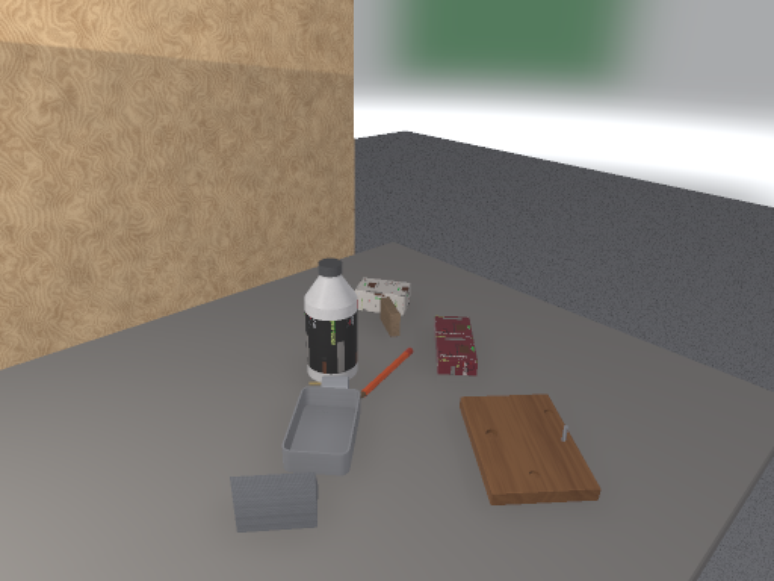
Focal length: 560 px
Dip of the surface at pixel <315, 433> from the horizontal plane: 0 degrees
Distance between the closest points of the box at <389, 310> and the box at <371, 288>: 0.4 inches
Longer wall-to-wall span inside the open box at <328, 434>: 4.3 inches
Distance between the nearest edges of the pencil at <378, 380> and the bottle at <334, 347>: 1.2 inches
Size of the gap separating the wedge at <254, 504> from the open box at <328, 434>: 0.6 inches
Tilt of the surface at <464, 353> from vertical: 89 degrees
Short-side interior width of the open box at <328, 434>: 2.6 inches
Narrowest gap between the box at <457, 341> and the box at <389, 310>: 2.1 inches
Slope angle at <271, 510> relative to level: 90 degrees
